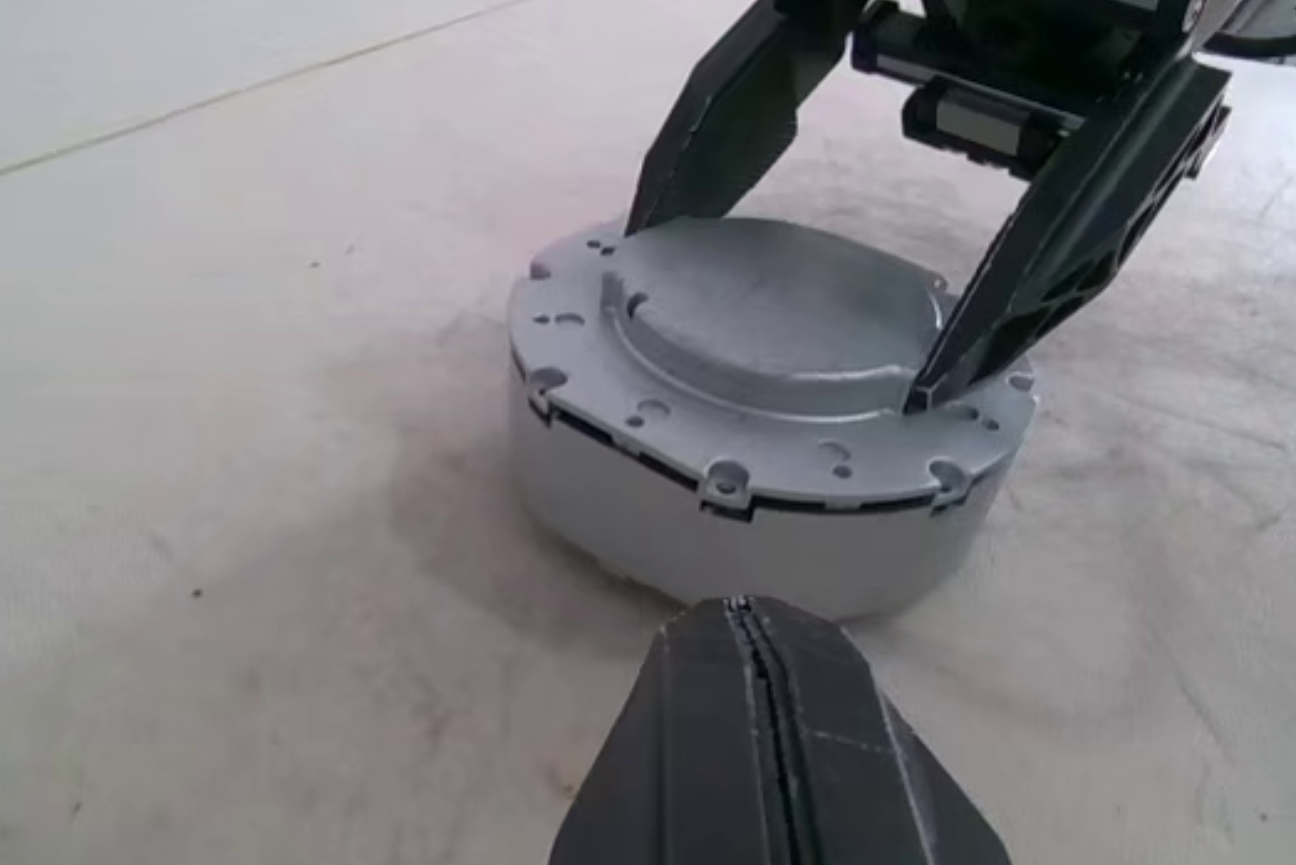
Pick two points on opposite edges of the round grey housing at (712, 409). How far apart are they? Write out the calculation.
Physical span ~ 8.5 cm
Opposite edges: (511, 389), (1021, 441)
Span in pixels = sqrt((1021 - 511)**2 + (441 - 389)**2) = 513 px
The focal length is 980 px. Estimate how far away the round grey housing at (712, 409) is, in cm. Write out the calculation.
Distance = focal length * physical span / span in pixels = 980 * 8.5 / 513 = 16.2 cm
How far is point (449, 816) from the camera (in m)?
0.133
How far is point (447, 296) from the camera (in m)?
0.242
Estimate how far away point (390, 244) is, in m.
0.260
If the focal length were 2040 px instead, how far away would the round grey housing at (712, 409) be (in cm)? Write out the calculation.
Distance = focal length * physical span / span in pixels = 2040 * 8.5 / 513 = 33.8 cm
